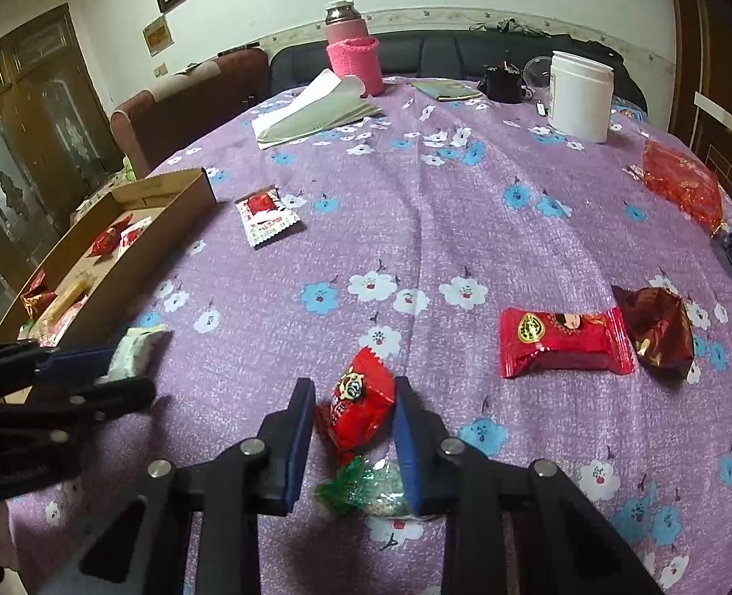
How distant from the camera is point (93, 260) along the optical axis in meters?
0.249

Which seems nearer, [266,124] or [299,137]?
[299,137]

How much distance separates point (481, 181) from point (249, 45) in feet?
6.364

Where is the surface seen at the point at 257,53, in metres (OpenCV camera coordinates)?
(-0.600, -1.421, 1.327)

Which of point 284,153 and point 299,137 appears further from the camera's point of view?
point 299,137

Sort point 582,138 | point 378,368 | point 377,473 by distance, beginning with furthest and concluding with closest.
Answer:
1. point 582,138
2. point 378,368
3. point 377,473

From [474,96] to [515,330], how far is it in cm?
42.9

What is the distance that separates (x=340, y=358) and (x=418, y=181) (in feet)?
0.511

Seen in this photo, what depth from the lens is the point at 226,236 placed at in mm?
226

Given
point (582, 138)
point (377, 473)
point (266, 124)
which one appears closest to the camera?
point (377, 473)

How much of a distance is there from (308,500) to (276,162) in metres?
0.301

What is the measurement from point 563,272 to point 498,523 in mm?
148

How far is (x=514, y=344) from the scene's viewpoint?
0.125 m

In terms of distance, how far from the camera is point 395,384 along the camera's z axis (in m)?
0.116

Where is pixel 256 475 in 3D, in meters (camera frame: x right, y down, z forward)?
(-0.028, 0.045, 0.067)

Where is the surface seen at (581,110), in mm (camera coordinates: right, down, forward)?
(254, -218, 250)

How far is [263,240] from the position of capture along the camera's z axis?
20.6 cm

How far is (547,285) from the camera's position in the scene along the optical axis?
153mm

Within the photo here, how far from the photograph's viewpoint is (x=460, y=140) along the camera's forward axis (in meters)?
0.259

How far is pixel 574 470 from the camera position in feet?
0.298

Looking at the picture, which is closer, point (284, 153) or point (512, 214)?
point (512, 214)

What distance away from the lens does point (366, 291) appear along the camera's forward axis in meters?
0.168
